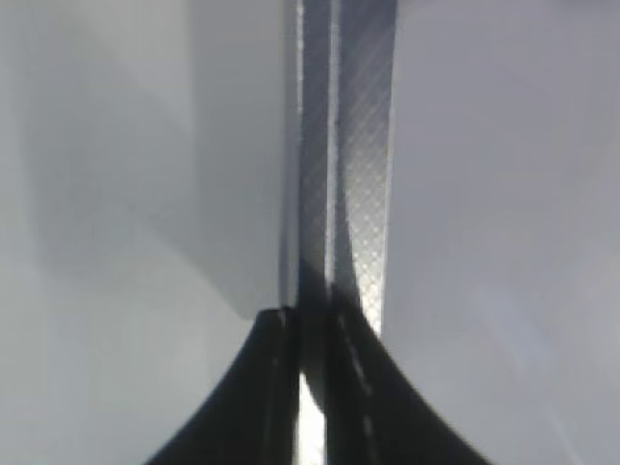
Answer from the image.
(1) Which is farther from the spot the photo was taken from, the spot at x=411, y=399 or the spot at x=313, y=325?
Solution: The spot at x=313, y=325 is farther.
(2) depth check: the spot at x=195, y=216 vs the spot at x=205, y=431, which is farther
Solution: The spot at x=195, y=216, I'd say.
(3) Quick check: how far is the spot at x=411, y=399 from the spot at x=313, y=325 (millimeters)?
Solution: 44 millimetres
(4) From the camera, how far is the spot at x=242, y=276 (millimeters)?
Solution: Around 134 millimetres.
(5) Work out how far the spot at x=76, y=386 is from the camera's viewpoint. (Unit: millimeters)
Solution: 146 millimetres or so.
(6) At what distance from the camera does the spot at x=61, y=294 appear (millimeters)?
Solution: It's 136 millimetres away.
